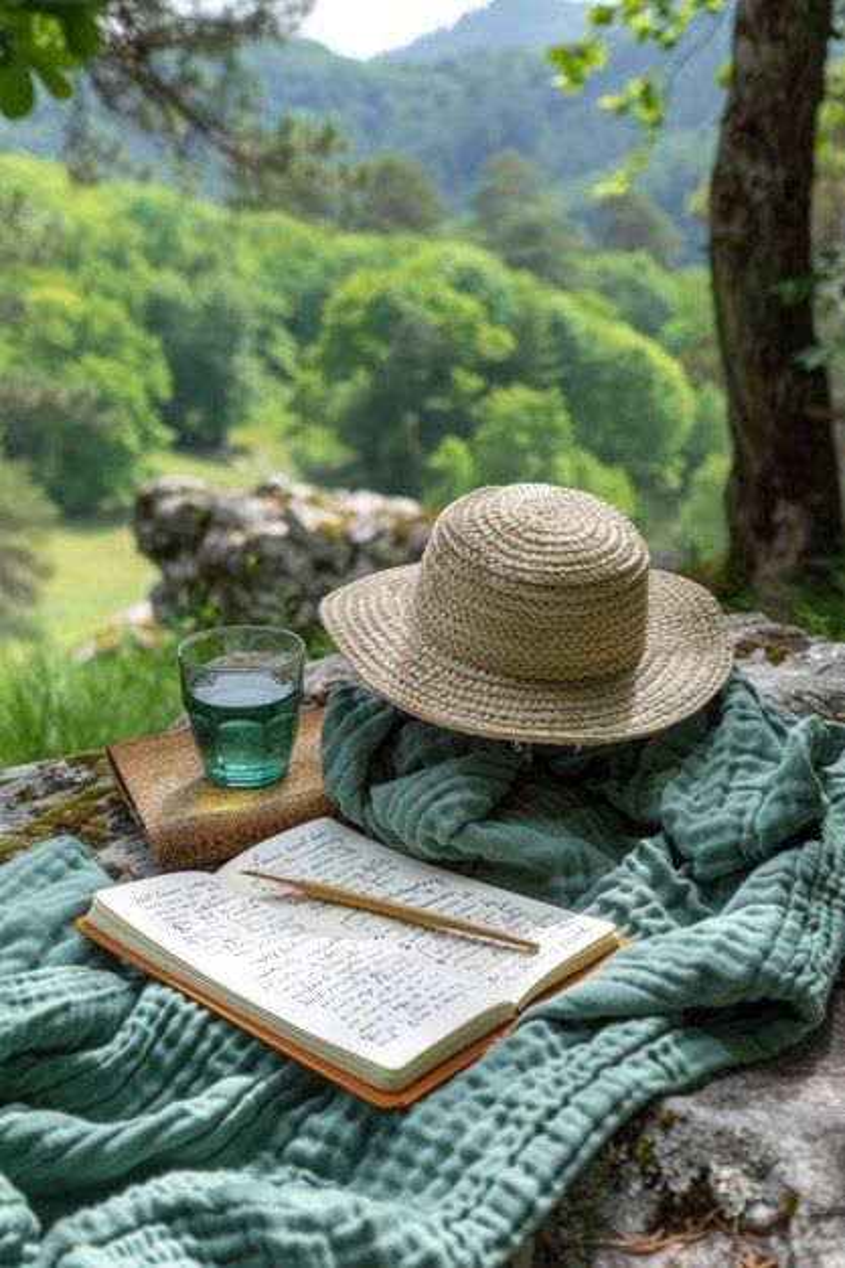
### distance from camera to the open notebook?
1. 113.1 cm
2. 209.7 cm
1

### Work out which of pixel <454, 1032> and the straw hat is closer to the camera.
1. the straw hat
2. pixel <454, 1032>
2

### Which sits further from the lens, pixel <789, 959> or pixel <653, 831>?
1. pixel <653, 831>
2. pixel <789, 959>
1

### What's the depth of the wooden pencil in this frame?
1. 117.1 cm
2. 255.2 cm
1

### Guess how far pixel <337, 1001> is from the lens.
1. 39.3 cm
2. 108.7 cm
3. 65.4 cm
2

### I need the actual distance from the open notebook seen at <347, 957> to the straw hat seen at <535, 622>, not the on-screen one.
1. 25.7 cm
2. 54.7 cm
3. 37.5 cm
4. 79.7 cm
1

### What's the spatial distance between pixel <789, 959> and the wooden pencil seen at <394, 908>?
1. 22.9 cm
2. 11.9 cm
1

